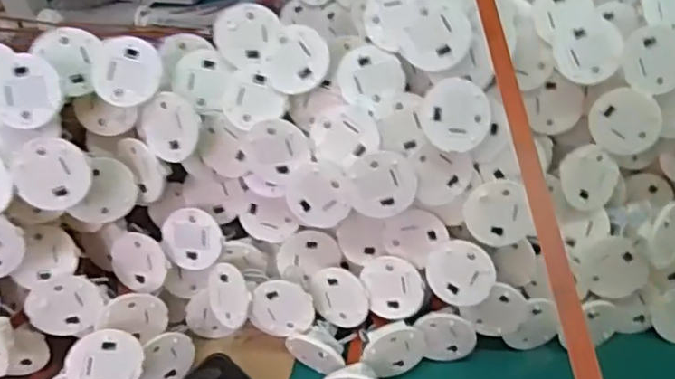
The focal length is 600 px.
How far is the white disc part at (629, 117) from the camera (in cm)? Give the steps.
Endpoints: (587, 121), (662, 121)
Physical span ≈ 4.4 cm
Apparent span = 662 − 587 = 75 px
Depth = focal length × physical span ÷ apparent span = 600 × 4.4 ÷ 75 = 35.2 cm
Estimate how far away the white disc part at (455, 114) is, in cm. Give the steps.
Endpoints: (455, 77), (455, 152)
Physical span ≈ 4.0 cm
Apparent span = 152 − 77 = 75 px
Depth = focal length × physical span ÷ apparent span = 600 × 4.0 ÷ 75 = 32.0 cm
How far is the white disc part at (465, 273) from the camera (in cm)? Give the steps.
Endpoints: (425, 273), (496, 274)
Physical span ≈ 4.1 cm
Apparent span = √((496 − 425)² + (274 − 273)²) = 71 px
Depth = focal length × physical span ÷ apparent span = 600 × 4.1 ÷ 71 = 34.6 cm
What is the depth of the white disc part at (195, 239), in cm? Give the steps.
Endpoints: (192, 207), (192, 270)
Physical span ≈ 3.9 cm
Apparent span = 270 − 207 = 63 px
Depth = focal length × physical span ÷ apparent span = 600 × 3.9 ÷ 63 = 37.1 cm
